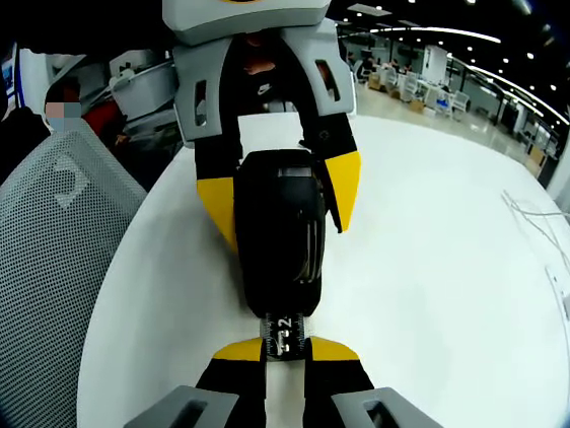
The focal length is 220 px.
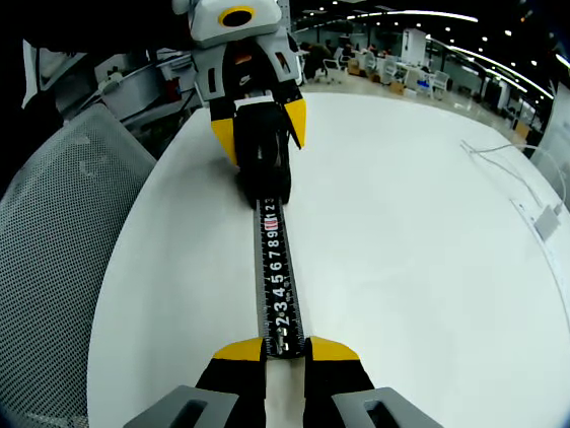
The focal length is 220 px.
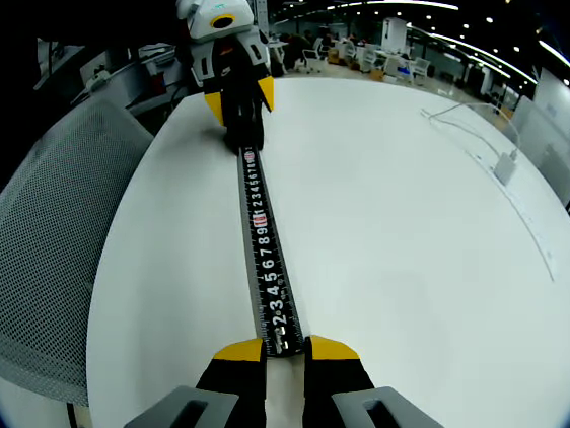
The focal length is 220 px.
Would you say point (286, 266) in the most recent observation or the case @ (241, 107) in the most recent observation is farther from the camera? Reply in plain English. Given point (286, 266) in the most recent observation and the case @ (241, 107) in the most recent observation, the farther one from the lens is the case @ (241, 107) in the most recent observation.
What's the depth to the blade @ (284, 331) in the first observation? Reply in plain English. As far as I can tell, the blade @ (284, 331) in the first observation is 0.114m from the camera.
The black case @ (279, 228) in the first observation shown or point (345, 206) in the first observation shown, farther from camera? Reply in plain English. Of the black case @ (279, 228) in the first observation shown and point (345, 206) in the first observation shown, the one farther from the camera is point (345, 206) in the first observation shown.
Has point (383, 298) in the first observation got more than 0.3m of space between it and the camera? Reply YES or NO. NO.
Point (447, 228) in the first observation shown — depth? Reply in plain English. Along the camera's viewing axis, point (447, 228) in the first observation shown is 0.175m out.
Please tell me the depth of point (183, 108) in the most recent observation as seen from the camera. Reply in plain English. Seen from the camera, point (183, 108) in the most recent observation lies at a depth of 0.418m.
